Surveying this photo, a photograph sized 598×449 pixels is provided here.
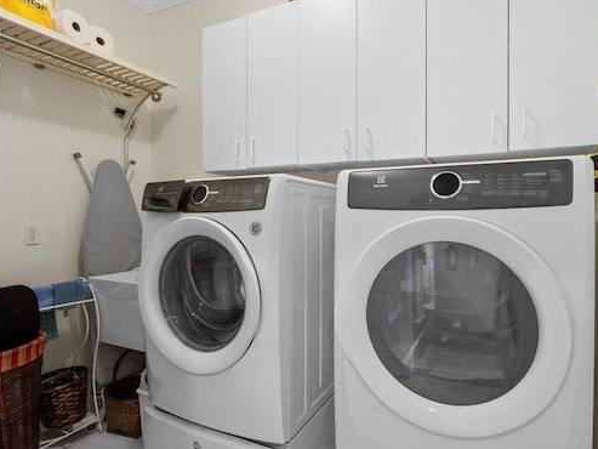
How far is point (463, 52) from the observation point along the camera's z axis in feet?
4.55

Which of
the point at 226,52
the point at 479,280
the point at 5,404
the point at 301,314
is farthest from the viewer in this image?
the point at 226,52

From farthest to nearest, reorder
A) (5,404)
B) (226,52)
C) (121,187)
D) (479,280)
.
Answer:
(121,187) → (226,52) → (5,404) → (479,280)

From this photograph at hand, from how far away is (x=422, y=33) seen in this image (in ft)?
4.80

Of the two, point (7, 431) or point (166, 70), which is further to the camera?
point (166, 70)

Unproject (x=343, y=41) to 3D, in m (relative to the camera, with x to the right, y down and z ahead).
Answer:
(0.21, -0.83, 1.64)

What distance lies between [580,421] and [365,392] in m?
0.53

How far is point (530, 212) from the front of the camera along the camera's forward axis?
0.87 metres

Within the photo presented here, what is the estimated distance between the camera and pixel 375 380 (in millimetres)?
1028

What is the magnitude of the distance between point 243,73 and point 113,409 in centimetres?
193

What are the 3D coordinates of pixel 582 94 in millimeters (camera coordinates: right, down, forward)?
(989, -454, 1201)

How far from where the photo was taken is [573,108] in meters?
1.22

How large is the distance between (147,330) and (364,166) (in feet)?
3.76

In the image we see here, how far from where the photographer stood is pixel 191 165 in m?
2.59

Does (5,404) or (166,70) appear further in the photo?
(166,70)

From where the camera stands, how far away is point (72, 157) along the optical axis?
7.42ft

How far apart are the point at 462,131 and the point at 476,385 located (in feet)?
3.06

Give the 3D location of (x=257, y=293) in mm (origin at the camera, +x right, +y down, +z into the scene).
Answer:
(-126, 214, 1159)

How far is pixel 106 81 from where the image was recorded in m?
2.32

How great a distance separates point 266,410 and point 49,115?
2026 millimetres

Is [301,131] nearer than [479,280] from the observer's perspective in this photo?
No

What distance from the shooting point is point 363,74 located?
160 centimetres

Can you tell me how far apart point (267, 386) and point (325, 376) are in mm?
348
